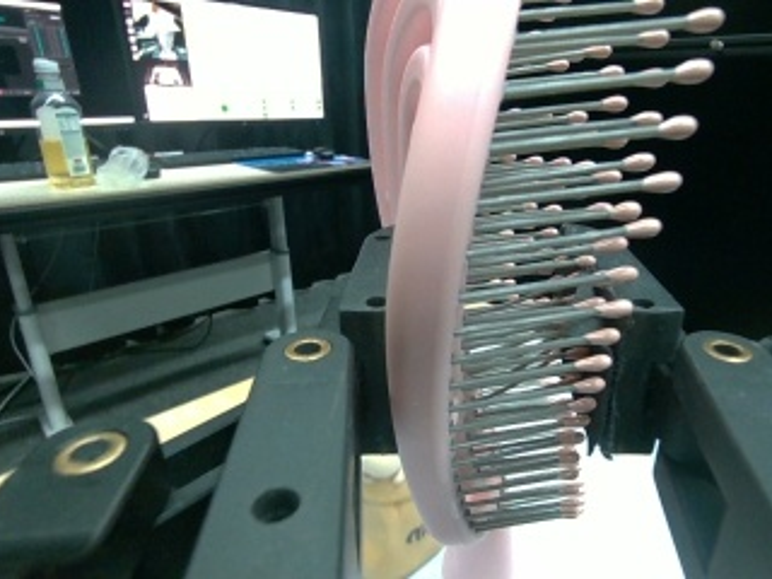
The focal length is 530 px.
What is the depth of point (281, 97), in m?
1.76
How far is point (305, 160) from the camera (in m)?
1.55
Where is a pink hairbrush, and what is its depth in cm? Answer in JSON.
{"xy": [469, 54], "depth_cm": 6.2}
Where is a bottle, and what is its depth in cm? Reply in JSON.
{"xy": [54, 104], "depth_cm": 105.9}
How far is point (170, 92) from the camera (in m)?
1.50
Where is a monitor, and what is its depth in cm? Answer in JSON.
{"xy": [225, 54], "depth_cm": 158.8}
